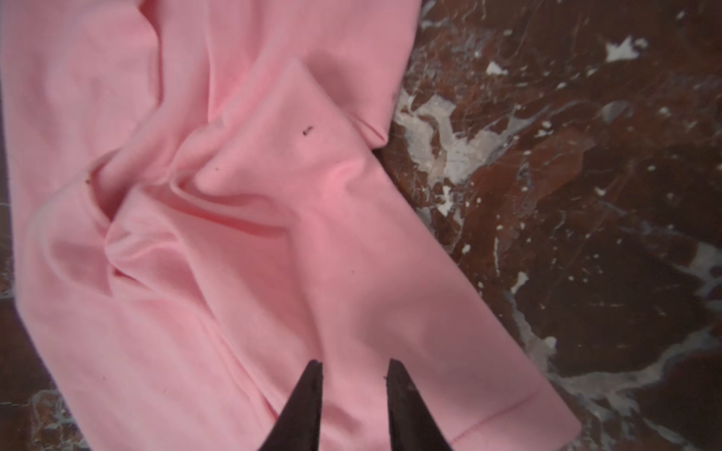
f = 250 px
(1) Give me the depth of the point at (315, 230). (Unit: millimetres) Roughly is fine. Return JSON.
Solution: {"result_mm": 121}
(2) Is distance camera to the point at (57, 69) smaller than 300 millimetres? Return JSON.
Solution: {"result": true}
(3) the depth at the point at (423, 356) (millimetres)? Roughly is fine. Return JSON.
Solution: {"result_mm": 118}
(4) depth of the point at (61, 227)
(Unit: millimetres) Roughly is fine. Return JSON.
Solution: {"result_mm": 121}
